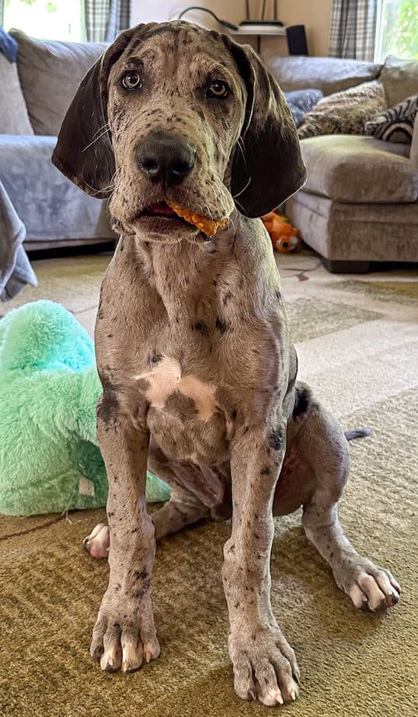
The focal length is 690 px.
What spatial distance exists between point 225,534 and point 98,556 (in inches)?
13.0

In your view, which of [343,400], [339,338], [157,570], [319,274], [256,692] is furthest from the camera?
[319,274]

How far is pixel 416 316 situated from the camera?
3732 mm

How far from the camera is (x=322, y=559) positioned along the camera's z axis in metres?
1.68

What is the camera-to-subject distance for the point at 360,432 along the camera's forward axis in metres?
2.18

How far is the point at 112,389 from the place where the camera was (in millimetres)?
1421

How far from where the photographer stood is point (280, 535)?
70.7 inches

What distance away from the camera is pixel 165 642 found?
4.60 ft

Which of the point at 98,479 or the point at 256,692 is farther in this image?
the point at 98,479

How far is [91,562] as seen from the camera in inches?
65.1

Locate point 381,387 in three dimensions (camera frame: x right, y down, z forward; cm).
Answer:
(68, 11, 273)

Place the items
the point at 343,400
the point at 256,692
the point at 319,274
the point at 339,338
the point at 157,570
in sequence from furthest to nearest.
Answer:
the point at 319,274
the point at 339,338
the point at 343,400
the point at 157,570
the point at 256,692

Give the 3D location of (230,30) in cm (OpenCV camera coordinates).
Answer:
(24, -371, 786)

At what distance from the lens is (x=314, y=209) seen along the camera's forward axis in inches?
197

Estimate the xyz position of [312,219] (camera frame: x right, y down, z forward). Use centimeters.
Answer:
(75, -101, 505)

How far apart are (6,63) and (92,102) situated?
447 centimetres

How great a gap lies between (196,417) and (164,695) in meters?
0.52

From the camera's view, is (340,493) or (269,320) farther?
(340,493)

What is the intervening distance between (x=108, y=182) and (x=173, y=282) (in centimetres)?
26

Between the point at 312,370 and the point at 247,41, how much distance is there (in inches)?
261

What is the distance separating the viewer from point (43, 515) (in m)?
1.86

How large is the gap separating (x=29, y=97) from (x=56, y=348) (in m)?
4.00

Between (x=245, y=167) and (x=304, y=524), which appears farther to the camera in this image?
(x=304, y=524)
